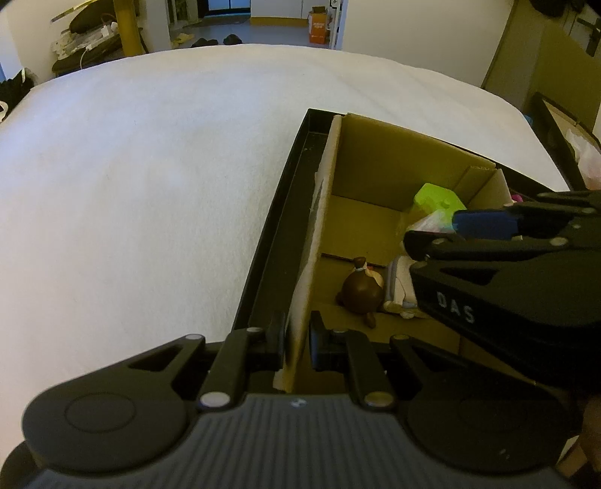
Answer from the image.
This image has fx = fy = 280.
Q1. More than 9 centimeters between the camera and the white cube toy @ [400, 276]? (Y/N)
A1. Y

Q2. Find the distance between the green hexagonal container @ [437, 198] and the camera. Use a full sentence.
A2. The camera sees the green hexagonal container @ [437, 198] at a depth of 22 centimeters.

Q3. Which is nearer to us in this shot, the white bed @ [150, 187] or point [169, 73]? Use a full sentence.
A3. Out of the white bed @ [150, 187] and point [169, 73], closest to the camera is the white bed @ [150, 187].

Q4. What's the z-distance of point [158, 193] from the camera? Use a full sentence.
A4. The estimated depth of point [158, 193] from the camera is 27 centimeters.

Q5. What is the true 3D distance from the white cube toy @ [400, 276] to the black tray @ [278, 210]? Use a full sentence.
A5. Taking depth into account, the white cube toy @ [400, 276] and the black tray @ [278, 210] are 12 centimeters apart.

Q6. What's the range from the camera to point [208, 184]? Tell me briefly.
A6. The camera sees point [208, 184] at a depth of 28 centimeters.

